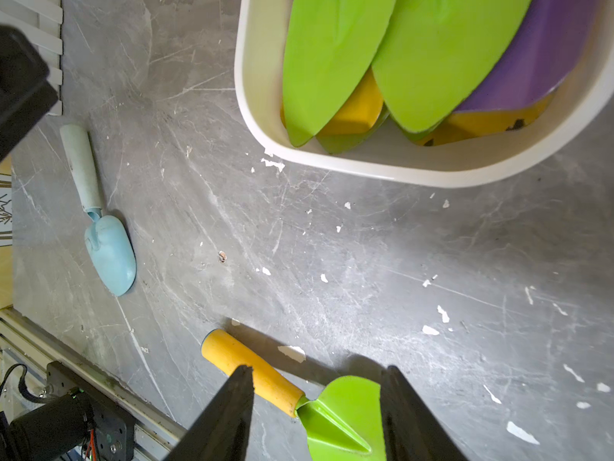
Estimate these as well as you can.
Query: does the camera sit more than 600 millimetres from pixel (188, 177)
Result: nope
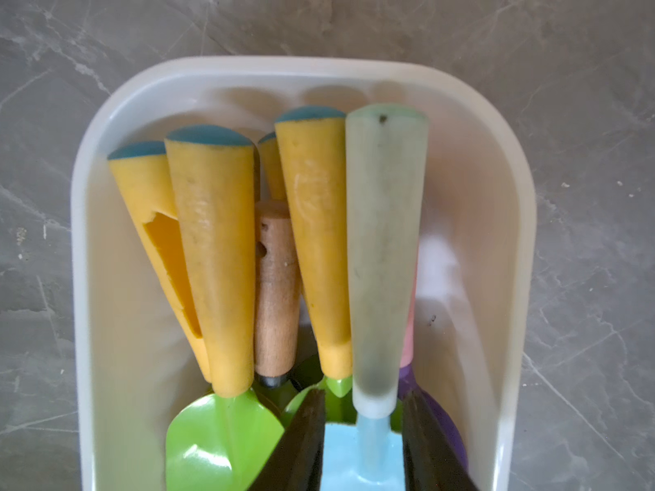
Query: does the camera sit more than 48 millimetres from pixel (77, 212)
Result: yep
